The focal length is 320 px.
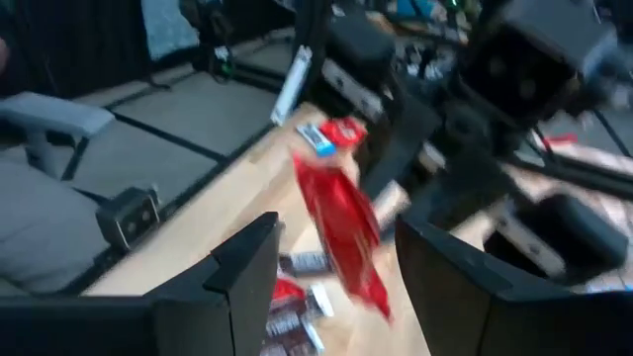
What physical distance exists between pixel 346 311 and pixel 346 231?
8.01 inches

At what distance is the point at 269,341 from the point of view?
26.4 cm

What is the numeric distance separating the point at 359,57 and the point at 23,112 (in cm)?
79.2

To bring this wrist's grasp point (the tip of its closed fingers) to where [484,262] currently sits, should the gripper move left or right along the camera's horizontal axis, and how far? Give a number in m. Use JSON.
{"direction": "right", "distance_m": 0.028}

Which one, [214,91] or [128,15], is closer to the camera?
[128,15]

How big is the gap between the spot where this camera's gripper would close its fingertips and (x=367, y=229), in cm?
2.3

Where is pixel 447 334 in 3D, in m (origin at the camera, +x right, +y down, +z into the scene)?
(0.032, 0.038, 0.076)

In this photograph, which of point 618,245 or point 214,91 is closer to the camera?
point 618,245

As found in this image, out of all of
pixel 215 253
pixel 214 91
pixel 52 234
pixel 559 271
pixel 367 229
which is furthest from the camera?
pixel 214 91

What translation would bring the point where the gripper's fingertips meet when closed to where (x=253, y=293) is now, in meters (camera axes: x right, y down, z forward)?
(-0.025, 0.008, -0.035)

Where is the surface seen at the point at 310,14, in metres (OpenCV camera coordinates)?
(-0.009, -0.287, 0.566)

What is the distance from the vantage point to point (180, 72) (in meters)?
2.743

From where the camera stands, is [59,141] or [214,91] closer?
[59,141]

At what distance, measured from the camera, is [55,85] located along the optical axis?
6.079 feet

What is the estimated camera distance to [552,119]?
0.153m

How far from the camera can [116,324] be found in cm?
3.3

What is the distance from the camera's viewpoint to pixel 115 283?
0.293 m

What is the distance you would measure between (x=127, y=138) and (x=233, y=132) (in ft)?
2.026

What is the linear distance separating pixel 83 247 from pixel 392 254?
468 millimetres

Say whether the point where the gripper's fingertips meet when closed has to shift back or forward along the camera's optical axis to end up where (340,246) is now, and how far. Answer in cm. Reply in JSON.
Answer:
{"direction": "forward", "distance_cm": 2.2}

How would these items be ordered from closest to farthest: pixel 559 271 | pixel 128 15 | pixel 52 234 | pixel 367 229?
1. pixel 367 229
2. pixel 559 271
3. pixel 52 234
4. pixel 128 15

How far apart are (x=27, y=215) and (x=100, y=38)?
1.974 m

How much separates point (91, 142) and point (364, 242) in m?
2.118

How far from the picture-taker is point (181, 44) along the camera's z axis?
8.361 ft

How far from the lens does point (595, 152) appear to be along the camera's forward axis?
0.628 m

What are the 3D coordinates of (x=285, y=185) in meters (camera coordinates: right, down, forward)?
(-0.041, 0.012, 0.440)

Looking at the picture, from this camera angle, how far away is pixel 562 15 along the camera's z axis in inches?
5.41
